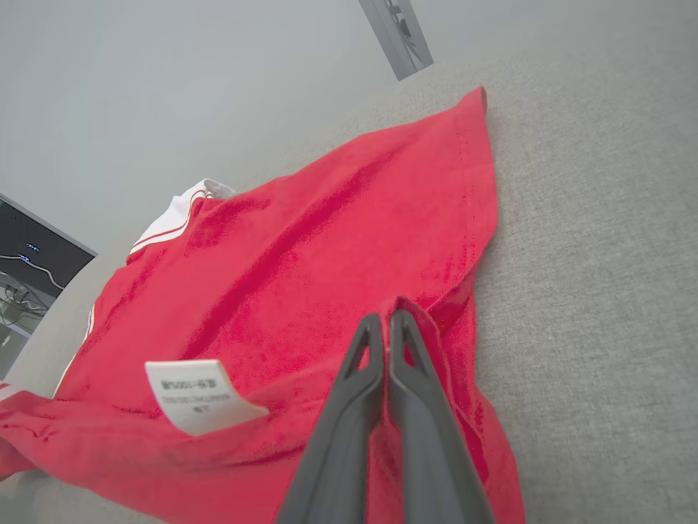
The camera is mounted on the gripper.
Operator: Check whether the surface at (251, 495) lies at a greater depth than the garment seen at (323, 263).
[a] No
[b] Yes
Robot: a
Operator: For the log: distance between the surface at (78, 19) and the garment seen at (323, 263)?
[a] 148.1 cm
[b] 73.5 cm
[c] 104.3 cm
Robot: b
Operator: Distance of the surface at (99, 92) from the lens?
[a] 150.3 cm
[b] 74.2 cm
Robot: b
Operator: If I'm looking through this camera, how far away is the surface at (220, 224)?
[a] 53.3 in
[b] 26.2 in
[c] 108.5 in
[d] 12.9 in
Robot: d
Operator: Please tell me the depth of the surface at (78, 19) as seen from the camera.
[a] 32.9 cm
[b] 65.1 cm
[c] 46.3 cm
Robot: b
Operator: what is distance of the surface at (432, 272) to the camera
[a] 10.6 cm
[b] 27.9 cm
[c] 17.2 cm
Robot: c
